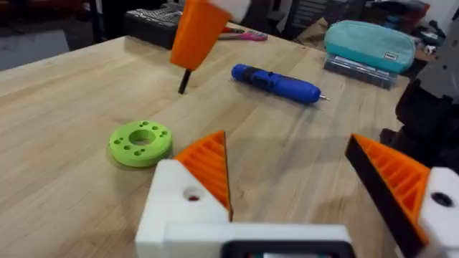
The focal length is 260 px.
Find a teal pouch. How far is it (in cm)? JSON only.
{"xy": [363, 42], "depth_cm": 72.9}
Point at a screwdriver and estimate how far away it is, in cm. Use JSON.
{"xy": [294, 89], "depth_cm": 56.2}
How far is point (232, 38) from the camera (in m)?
0.843
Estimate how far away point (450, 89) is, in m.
0.302
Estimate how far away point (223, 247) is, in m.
0.096
